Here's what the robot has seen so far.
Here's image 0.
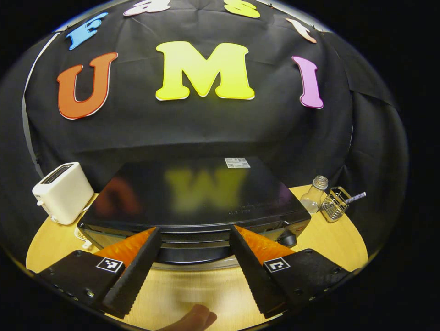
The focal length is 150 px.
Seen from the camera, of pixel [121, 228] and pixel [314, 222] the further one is pixel [314, 222].
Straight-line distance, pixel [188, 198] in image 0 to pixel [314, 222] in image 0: sixteen inches.
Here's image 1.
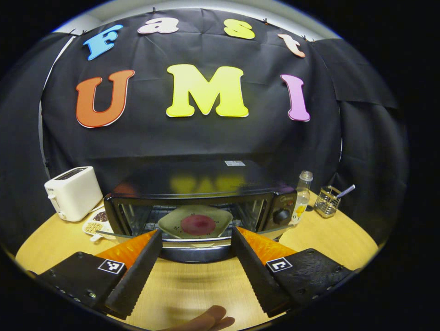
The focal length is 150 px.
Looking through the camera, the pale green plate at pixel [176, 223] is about eleven inches away.
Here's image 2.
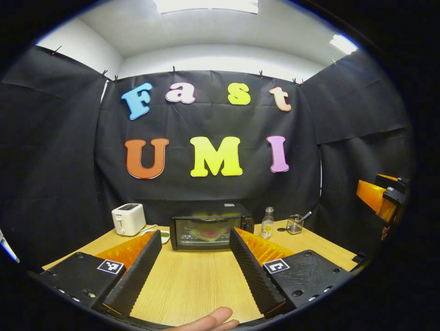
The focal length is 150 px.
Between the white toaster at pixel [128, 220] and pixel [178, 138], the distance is twenty-five inches.
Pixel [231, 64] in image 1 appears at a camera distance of twenty-one inches.
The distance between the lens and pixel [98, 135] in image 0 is fifteen inches.
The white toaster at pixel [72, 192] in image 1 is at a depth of ten inches.
